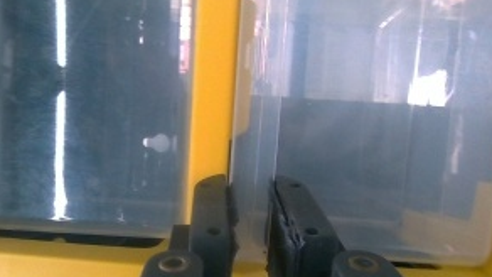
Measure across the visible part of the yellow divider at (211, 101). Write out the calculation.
True size: about 1.0 cm
Edges: (192, 101), (232, 103)
Size in pixels = sqrt((232 - 192)^2 + (103 - 101)^2) = 40 px
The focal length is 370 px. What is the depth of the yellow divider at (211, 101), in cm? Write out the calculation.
Distance = focal length * true size / size in pixels = 370 * 1.0 / 40 = 9.2 cm
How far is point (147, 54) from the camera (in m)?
0.100
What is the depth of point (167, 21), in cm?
9.9
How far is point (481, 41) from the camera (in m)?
0.092
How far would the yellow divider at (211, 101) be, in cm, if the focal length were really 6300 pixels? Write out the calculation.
Distance = focal length * true size / size in pixels = 6300 * 1.0 / 40 = 157.5 cm
